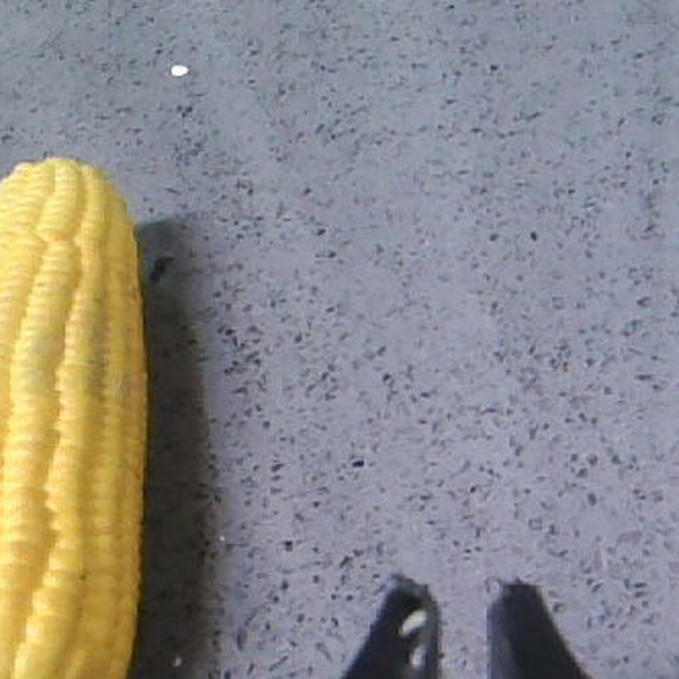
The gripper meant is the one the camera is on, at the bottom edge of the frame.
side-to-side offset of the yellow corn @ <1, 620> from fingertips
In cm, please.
8.4 cm left
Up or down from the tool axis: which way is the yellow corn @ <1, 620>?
down
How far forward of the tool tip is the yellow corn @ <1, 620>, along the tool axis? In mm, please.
about 60 mm
